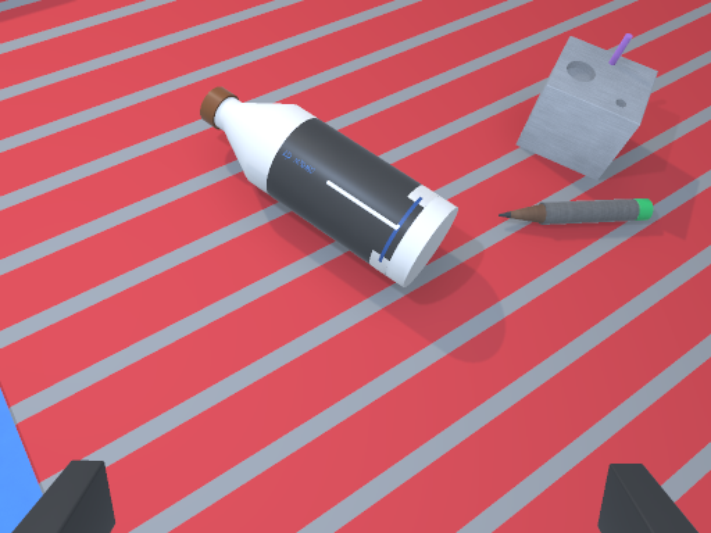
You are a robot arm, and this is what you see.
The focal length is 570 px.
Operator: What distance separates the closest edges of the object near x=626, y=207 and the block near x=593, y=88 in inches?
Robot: 1.1in.
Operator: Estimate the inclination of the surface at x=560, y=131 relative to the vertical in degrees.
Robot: 0 degrees.
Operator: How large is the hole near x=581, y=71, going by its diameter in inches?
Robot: 0.9in.
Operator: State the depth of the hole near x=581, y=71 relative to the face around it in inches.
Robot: 0.3in.
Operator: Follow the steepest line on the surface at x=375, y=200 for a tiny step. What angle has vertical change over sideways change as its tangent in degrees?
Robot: 22 degrees.
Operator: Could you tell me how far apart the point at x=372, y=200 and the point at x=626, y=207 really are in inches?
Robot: 8.8in.
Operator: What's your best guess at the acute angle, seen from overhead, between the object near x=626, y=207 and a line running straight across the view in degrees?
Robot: 6 degrees.
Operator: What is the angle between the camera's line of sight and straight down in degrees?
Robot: 29 degrees.
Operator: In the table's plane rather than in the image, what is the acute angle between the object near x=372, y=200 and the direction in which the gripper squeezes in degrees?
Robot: 36 degrees.
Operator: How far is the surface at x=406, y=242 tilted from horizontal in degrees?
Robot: 43 degrees.
